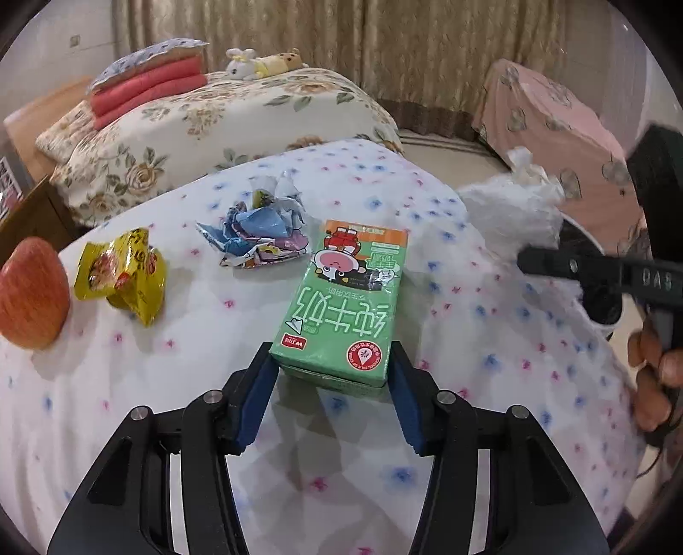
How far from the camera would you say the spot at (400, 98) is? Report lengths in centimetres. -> 156.8 cm
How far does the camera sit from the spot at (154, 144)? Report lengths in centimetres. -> 67.1 cm
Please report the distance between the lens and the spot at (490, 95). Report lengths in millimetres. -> 1339 mm
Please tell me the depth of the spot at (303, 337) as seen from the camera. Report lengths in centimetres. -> 10.7 cm
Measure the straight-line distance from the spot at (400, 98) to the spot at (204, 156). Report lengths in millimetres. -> 1584 mm
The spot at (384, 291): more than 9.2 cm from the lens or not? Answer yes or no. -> Yes
